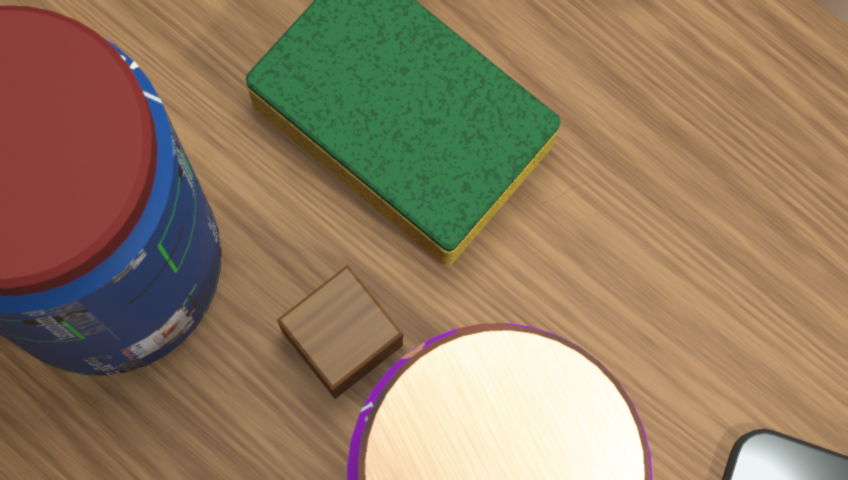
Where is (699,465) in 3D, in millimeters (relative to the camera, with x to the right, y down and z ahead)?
(92, 76, 556)

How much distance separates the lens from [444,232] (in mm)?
538

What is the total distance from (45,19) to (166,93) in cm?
15.6

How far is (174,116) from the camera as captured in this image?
577mm

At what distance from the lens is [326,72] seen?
0.55 metres

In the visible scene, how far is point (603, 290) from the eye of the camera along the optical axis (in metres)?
0.57

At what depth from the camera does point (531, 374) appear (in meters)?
0.45

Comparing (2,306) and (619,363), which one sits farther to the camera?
(619,363)

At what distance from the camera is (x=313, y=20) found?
55.2cm

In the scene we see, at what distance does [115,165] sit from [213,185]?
0.16 meters

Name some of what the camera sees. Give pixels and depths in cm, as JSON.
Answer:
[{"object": "sponge", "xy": [404, 116], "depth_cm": 54.6}]

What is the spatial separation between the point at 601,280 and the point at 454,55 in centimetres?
9.2

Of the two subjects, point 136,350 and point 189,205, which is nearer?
point 189,205

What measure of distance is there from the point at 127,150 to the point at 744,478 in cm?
24.5

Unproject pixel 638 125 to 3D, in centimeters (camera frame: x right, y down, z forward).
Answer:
(7.5, -4.0, 58.0)

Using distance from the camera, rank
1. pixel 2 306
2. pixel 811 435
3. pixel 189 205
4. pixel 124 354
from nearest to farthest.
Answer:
pixel 2 306, pixel 189 205, pixel 124 354, pixel 811 435

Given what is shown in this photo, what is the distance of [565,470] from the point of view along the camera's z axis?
441 mm

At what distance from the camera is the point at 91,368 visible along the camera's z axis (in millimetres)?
535
